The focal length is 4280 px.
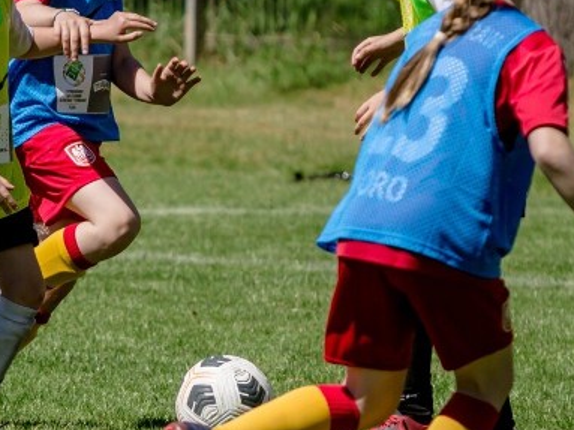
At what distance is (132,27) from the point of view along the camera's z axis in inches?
453

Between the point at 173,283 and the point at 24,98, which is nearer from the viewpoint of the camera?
the point at 24,98

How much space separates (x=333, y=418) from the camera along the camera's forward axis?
9.13 m

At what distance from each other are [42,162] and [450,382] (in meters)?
2.05

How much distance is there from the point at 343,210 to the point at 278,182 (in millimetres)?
16846

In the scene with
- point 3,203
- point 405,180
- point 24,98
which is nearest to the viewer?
point 405,180

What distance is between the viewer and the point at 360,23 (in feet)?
113

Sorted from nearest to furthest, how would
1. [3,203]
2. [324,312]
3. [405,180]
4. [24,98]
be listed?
[405,180] < [3,203] < [24,98] < [324,312]

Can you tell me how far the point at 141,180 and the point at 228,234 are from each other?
469cm

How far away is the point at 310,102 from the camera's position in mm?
32384

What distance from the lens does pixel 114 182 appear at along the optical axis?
1266 cm

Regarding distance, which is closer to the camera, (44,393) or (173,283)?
(44,393)

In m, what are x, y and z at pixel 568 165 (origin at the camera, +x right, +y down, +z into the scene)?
(0.56, -0.10, 8.57)

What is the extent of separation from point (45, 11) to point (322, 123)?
18.6 metres

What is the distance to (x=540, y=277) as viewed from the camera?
18.6 m

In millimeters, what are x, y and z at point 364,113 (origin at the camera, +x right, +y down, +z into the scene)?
(204, -267, 11242)

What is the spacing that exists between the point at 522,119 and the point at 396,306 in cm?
57

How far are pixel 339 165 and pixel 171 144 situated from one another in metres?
1.79

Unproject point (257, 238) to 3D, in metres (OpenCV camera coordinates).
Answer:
(-0.15, 0.12, 20.82)

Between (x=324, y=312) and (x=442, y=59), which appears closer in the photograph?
(x=442, y=59)

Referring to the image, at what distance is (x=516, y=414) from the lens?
511 inches

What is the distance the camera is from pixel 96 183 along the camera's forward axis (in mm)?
12505

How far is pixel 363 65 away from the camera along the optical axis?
12038mm
